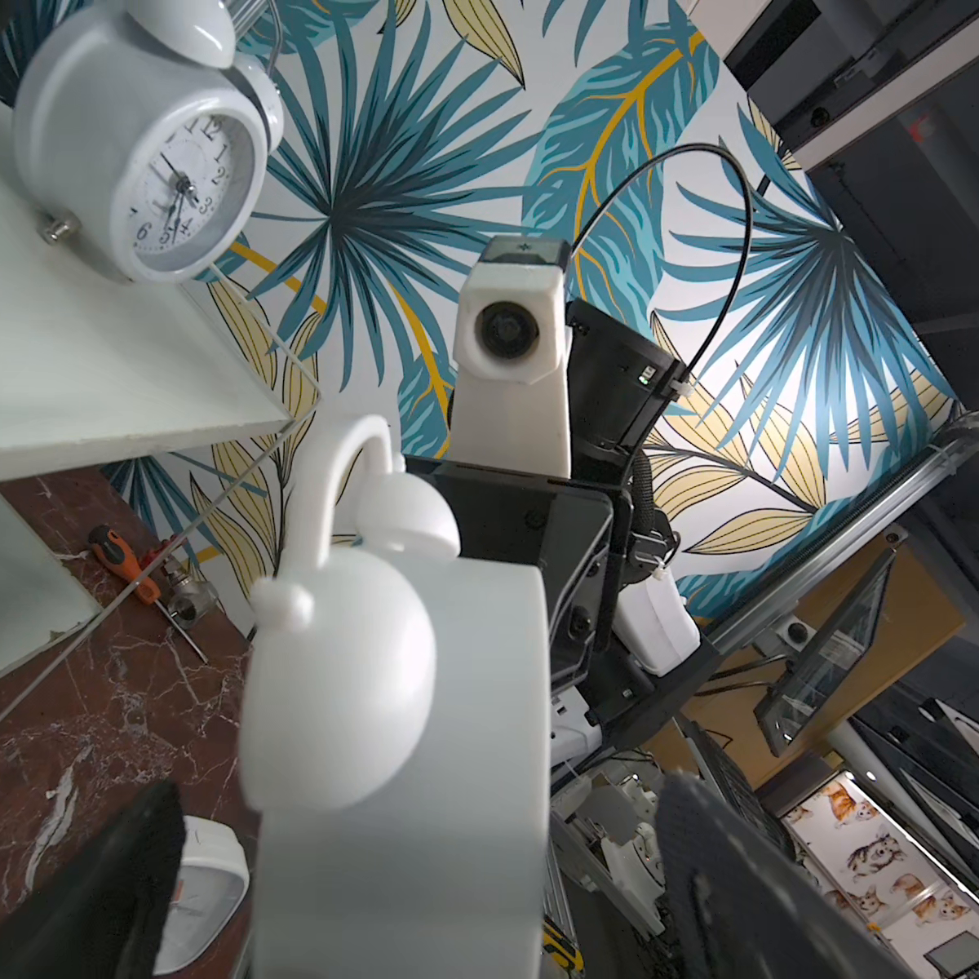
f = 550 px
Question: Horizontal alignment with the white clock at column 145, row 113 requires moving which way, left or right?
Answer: I'm going with left.

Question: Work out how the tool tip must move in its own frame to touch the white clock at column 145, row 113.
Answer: It's 9.2 centimeters to the left, 11.0 centimeters up and 15.5 centimeters forward in the gripper's frame.

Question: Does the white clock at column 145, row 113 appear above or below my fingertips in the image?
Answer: The white clock at column 145, row 113 appears above the fingertips in the image.

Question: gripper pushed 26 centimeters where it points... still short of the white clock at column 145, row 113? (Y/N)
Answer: N.

